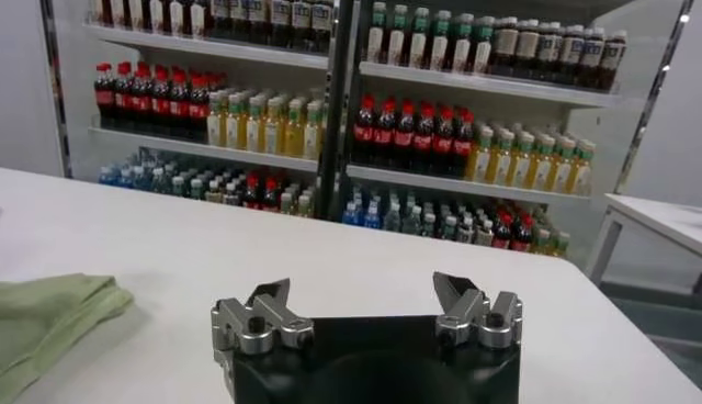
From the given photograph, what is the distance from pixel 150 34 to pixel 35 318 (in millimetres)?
1206

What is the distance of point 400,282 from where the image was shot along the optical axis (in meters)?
0.49

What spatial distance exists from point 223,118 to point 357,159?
51.7 centimetres

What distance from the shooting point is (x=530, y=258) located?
599 mm

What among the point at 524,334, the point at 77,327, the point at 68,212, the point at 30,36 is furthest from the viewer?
the point at 30,36

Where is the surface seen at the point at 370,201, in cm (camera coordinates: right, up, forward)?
(6.2, 0.9, 145.5)

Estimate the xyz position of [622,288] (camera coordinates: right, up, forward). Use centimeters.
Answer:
(158.1, -49.8, 210.2)

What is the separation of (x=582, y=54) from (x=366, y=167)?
0.82 metres

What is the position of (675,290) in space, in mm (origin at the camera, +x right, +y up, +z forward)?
(1869, -505, 2079)

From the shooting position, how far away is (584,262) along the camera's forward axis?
4.455 ft

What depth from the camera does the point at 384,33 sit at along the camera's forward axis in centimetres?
123.4

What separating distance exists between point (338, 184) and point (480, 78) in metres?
0.60

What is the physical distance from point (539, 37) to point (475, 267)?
3.307 feet

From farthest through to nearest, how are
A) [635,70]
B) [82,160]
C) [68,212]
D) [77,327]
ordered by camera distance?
[82,160] > [635,70] > [68,212] > [77,327]

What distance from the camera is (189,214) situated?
1.925ft

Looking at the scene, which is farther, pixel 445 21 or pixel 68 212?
pixel 445 21

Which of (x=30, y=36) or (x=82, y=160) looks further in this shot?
(x=30, y=36)

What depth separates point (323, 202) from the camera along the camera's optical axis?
129.0 cm

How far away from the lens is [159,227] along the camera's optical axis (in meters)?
0.53

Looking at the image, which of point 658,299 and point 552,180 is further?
point 658,299

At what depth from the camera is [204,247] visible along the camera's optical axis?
1.631ft

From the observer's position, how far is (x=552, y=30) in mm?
1185

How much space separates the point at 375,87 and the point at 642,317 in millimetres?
1983
